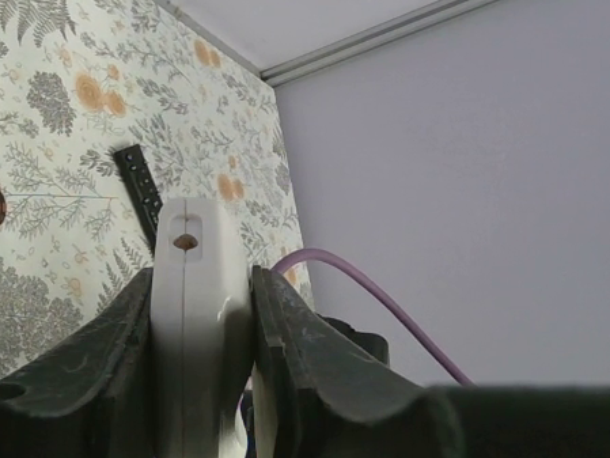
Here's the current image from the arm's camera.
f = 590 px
<question>Camera-to-point at (337, 40) range?</question>
<answer>about 101.2 cm</answer>
<question>Compute the depth of the point at (415, 166) in camera coordinates.</question>
<answer>about 97.3 cm</answer>
<question>Distance from camera: which is greater, the point at (271, 238) or the point at (177, 37)?</question>
<answer>the point at (271, 238)</answer>
<question>please estimate depth for the point at (341, 188)</question>
<answer>about 101.8 cm</answer>
<question>At what distance from the camera does the point at (440, 34) appear?</question>
<answer>about 98.1 cm</answer>
<question>Find the depth of the point at (311, 216).</question>
<answer>about 103.2 cm</answer>
